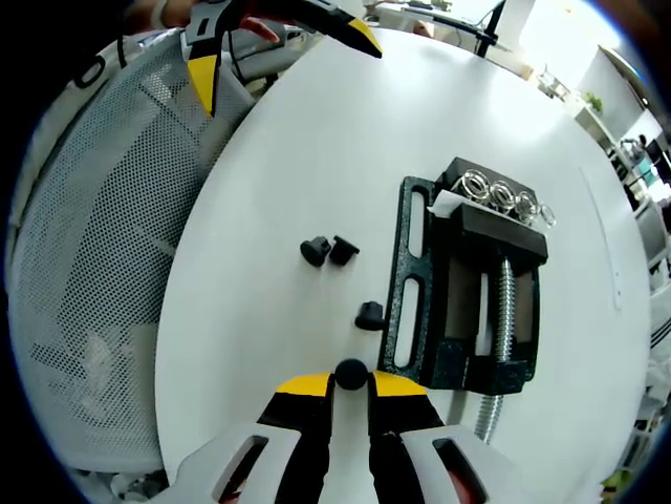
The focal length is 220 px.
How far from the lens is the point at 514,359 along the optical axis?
10.6 cm

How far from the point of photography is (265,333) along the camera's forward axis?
135mm

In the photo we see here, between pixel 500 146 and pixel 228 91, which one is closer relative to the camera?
pixel 228 91

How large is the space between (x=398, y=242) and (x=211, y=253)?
0.141 metres

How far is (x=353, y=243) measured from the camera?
0.505ft

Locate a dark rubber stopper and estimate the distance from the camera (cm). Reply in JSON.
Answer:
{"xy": [351, 373], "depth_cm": 12.0}

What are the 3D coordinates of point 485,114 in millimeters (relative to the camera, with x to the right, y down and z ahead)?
(205, -222, 220)

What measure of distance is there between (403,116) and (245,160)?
0.172 meters

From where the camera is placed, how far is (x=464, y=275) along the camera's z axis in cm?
12.4

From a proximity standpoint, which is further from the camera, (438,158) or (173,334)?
(438,158)

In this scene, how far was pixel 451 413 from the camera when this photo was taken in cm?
12.1

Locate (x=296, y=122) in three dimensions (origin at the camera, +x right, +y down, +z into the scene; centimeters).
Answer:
(-5.1, -15.0, 19.1)

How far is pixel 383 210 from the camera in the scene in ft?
0.532

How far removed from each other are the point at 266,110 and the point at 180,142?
107 mm

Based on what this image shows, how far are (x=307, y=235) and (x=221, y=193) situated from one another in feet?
0.301

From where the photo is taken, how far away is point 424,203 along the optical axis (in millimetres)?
164

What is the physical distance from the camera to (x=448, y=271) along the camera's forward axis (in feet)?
0.413

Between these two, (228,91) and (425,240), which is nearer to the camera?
(425,240)

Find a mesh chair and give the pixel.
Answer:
(94,263)
